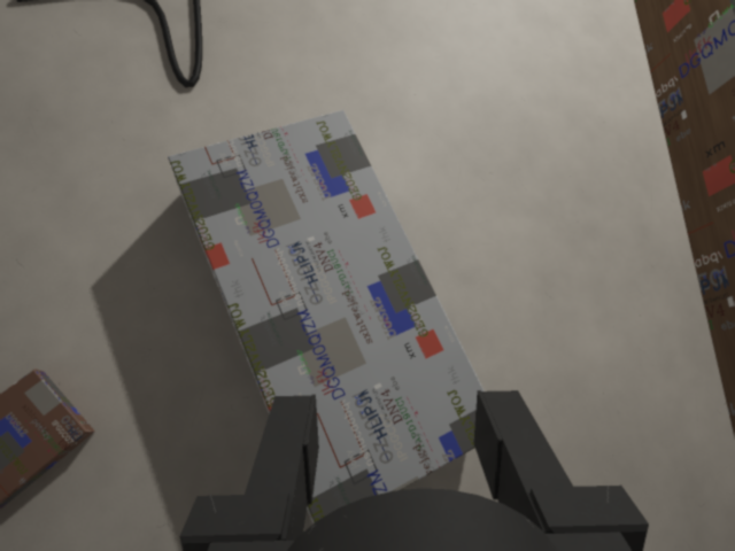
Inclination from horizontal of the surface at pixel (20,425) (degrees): 0 deg
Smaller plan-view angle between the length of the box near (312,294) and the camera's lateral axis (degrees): 65 deg
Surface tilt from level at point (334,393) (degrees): 0 deg
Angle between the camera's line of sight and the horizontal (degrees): 68 deg
